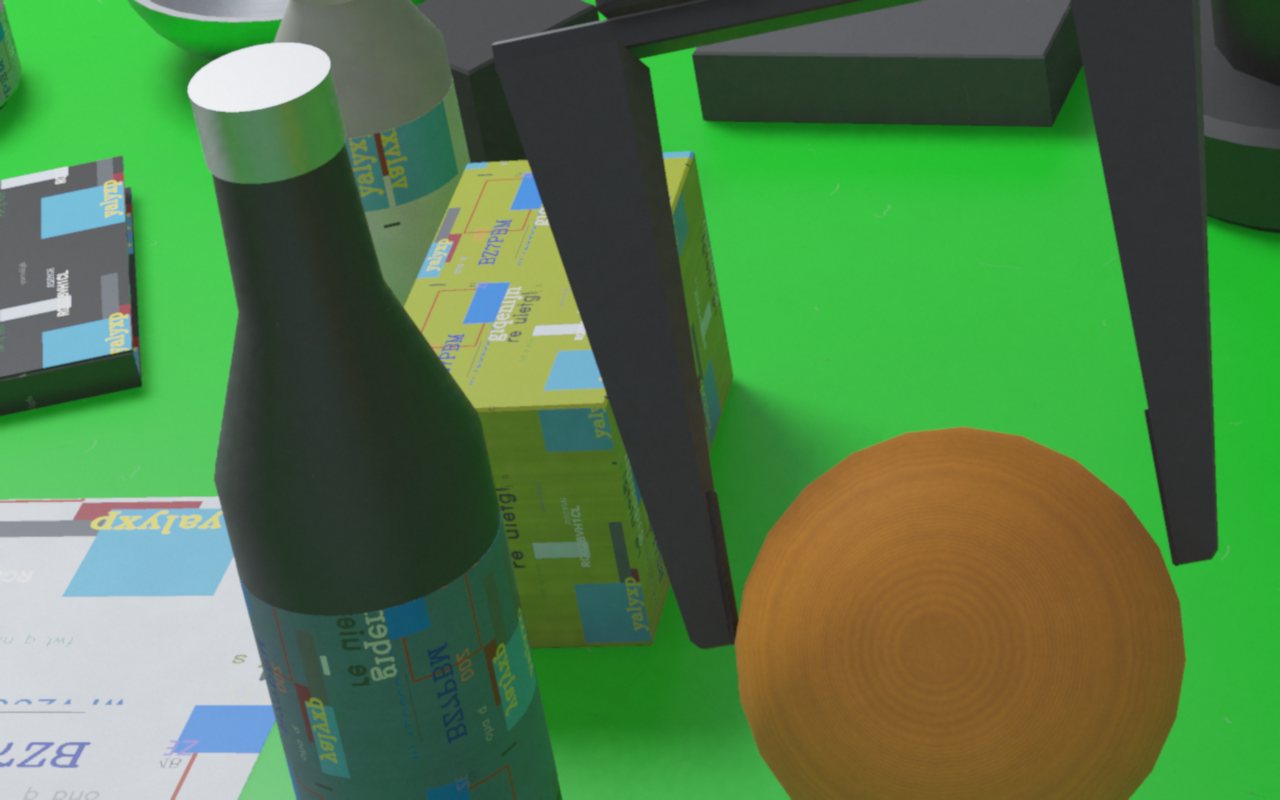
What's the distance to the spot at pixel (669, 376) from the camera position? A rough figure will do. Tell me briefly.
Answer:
Its depth is about 27 inches.
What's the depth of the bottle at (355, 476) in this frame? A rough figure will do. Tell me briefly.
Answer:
Roughly 33 inches.
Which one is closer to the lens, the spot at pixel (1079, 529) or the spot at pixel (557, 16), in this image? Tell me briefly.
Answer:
The closer one is the spot at pixel (1079, 529).
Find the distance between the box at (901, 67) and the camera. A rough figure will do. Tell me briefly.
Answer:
Depth: 49 inches.
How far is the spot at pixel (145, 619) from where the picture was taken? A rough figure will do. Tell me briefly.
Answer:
Depth: 42 inches.
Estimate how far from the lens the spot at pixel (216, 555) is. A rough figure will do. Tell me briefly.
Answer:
Estimated at 43 inches.
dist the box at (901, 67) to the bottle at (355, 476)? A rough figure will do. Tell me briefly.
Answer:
Roughly 17 inches.
